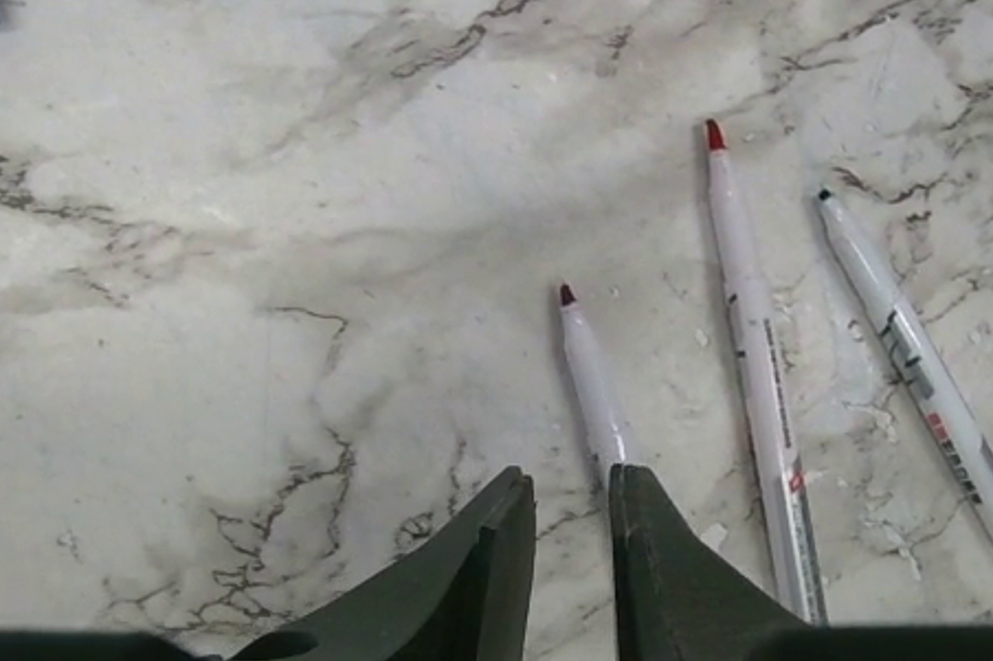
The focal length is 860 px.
[request] Move the red-tipped pen located at column 759, row 389, not the camera: which way, horizontally, gets it centred in the image?
[reply] left
[request] which way does the red-tipped pen located at column 759, row 389 need to move to get to the dark-red-tipped pen located at column 594, row 378? left or right?
[reply] left
